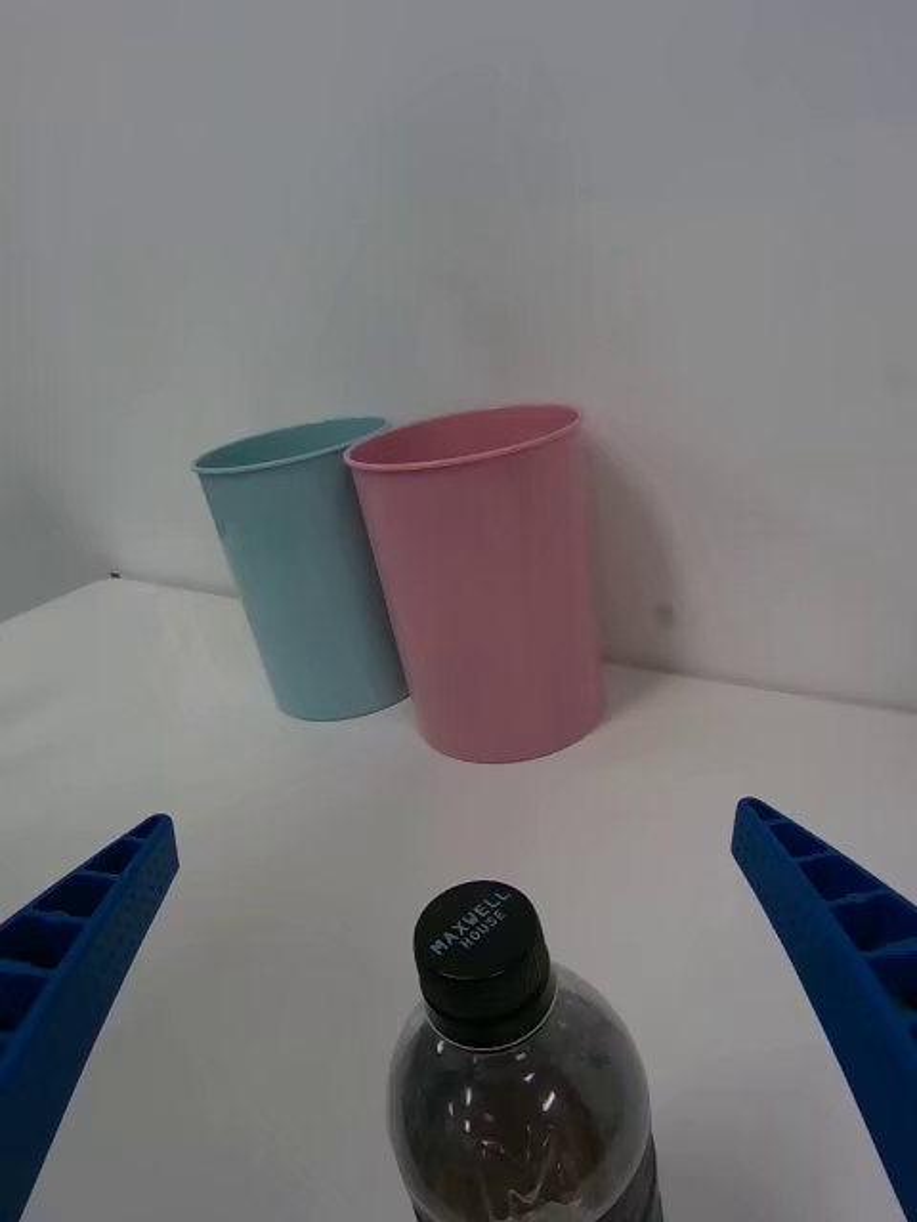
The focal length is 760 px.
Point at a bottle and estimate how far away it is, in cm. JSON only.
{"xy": [516, 1081], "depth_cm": 17.1}
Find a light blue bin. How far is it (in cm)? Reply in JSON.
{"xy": [308, 573], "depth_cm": 56.9}
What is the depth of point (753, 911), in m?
0.377
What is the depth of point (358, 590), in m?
0.584
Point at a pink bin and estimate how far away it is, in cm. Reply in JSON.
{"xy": [486, 592], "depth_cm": 47.7}
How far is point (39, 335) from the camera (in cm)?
96.0
